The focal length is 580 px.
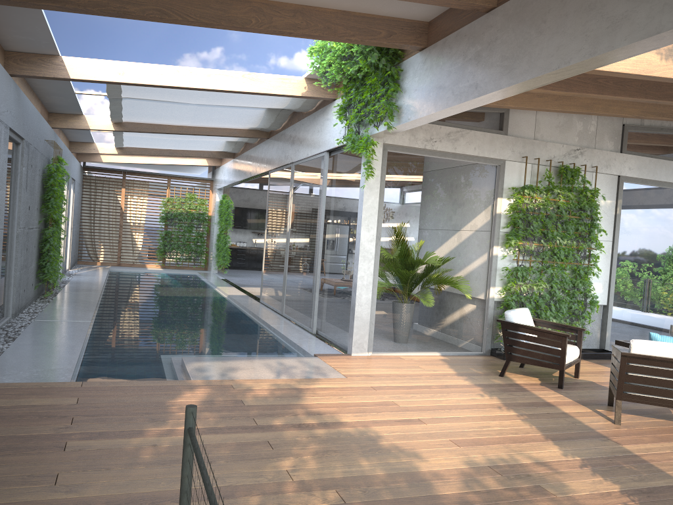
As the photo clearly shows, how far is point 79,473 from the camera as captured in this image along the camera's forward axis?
3330 millimetres

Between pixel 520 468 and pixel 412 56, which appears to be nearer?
pixel 520 468

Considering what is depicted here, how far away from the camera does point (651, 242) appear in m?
8.85

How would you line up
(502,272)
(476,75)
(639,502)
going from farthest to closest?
1. (502,272)
2. (476,75)
3. (639,502)

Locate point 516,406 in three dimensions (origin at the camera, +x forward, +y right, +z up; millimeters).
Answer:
(5428, 1674, -1435)

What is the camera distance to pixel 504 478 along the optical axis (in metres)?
3.71

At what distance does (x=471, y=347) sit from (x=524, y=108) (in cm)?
319

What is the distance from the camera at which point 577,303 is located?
8234mm

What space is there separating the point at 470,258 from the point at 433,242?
0.60m

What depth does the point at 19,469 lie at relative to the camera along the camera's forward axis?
3.32 m

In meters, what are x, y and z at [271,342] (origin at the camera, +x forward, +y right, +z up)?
(8.17, -0.92, -1.26)

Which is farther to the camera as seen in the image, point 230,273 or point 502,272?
point 230,273

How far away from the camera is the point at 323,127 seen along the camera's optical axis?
8.82m

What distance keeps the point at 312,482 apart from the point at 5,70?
5820 mm

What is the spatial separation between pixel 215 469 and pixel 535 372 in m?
4.70

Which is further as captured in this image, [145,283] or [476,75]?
[145,283]

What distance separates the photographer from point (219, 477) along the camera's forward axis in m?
3.41

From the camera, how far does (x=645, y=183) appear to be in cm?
870

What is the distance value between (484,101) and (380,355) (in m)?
3.57

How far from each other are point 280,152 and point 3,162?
5354 mm

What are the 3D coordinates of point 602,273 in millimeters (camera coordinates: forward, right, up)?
(8532, 3892, -313)

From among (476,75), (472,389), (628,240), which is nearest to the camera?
(476,75)

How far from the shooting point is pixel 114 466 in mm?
3453
